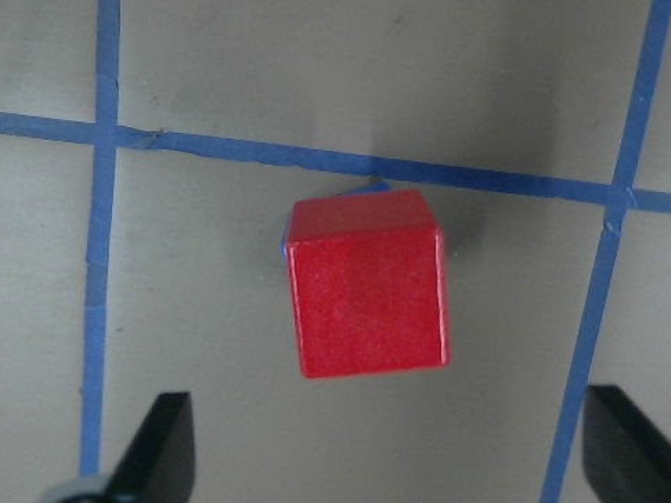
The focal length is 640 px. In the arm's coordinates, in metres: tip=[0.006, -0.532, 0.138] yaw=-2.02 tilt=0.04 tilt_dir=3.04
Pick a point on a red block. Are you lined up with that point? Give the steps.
Red block: at (365, 253)
Going straight down, the gripper lands at: (371, 327)
Gap right in the image ≈ -0.002 m
Gap up in the image ≈ 0.025 m
Image right, in the arm's axes = (cos(yaw), sin(yaw)) = (cos(-2.02), sin(-2.02)) = (-0.434, -0.901)
Image up, in the arm's axes = (-sin(yaw), cos(yaw)) = (0.901, -0.434)
Move = gap right × image right + gap up × image up = -0.002 × (-0.434, -0.901) + 0.025 × (0.901, -0.434) = (0.023, -0.009) m
New position = tip + move = (0.006, -0.532) + (0.023, -0.009) = (0.029, -0.541) m
Distance to move = √(0.023² + (-0.009)²) = 0.025 m
Lined up (within 0.02 m)? 0.025 ≥ 0.02, so no
